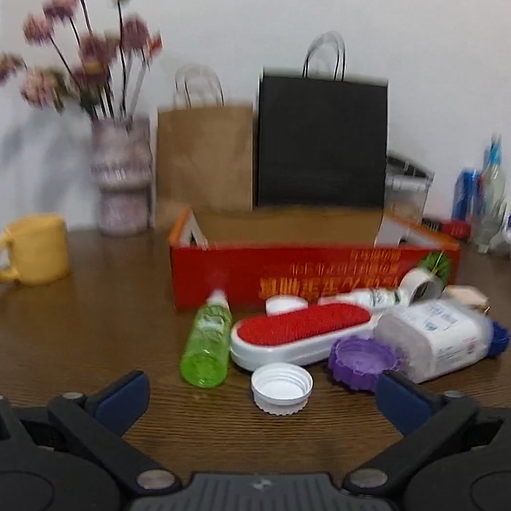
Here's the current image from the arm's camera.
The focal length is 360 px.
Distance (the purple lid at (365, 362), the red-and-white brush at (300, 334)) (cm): 5.4
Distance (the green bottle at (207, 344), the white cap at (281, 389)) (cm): 6.3
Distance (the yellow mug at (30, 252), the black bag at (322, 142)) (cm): 54.2
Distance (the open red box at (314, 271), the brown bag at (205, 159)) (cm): 45.1
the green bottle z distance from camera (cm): 25.5
